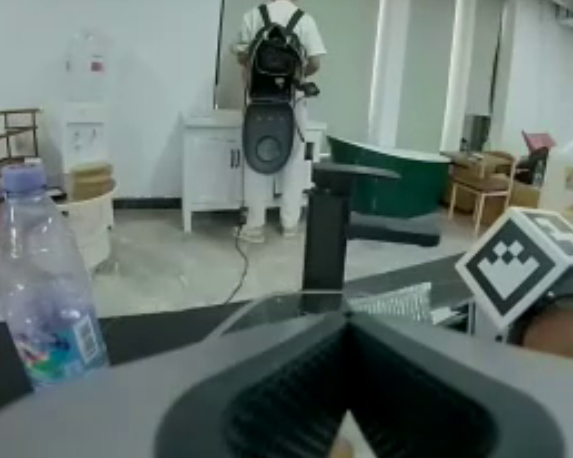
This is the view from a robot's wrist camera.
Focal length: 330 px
From the look of it, the spot at x=163, y=303 is 1.7 meters from the camera.
Measured from the camera, the spot at x=156, y=183 sits behind the spot at x=127, y=50 by 0.4 meters.
From the viewpoint of this photo, the spot at x=67, y=107 is 1.9 meters away.
The spot at x=147, y=123 lies at roughly 2.4 meters from the camera.
The range from the camera to the spot at x=374, y=254 is 2.2 meters.
The actual distance between the spot at x=147, y=123 and the spot at x=420, y=50 is close to 2.7 meters.
From the lens, the spot at x=420, y=50 is about 2.9 meters away.
